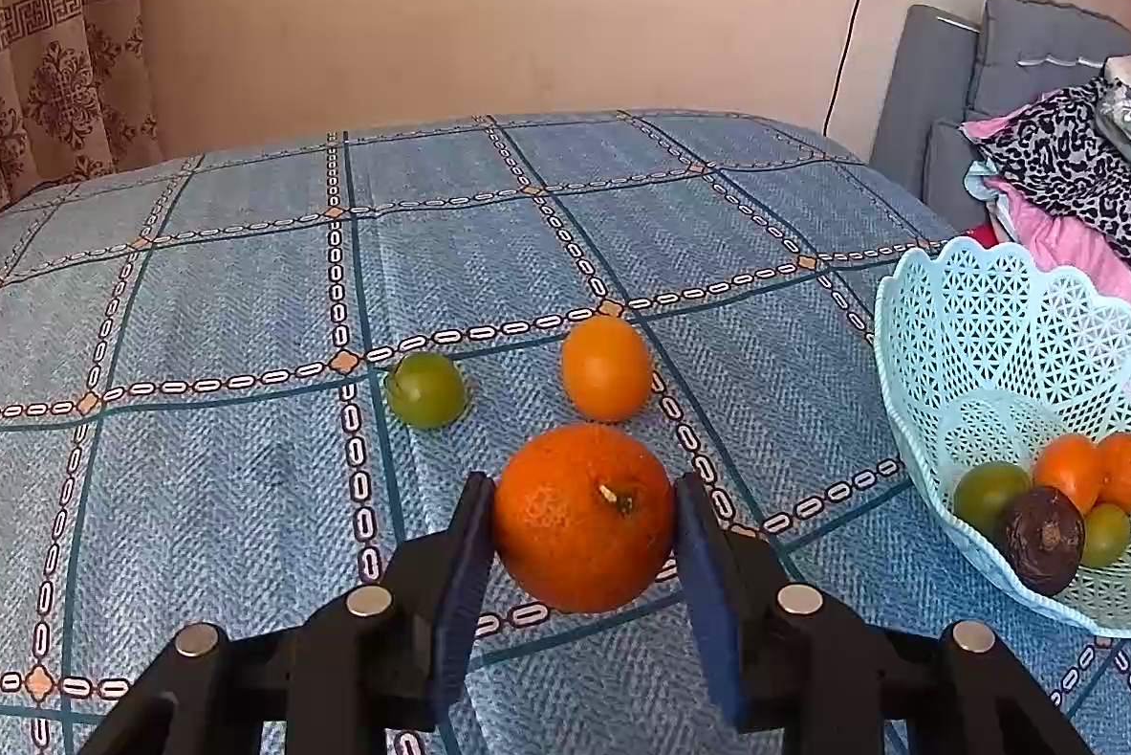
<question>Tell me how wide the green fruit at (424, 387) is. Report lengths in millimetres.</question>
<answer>28</answer>
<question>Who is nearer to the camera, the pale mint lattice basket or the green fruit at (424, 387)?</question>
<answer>green fruit</answer>
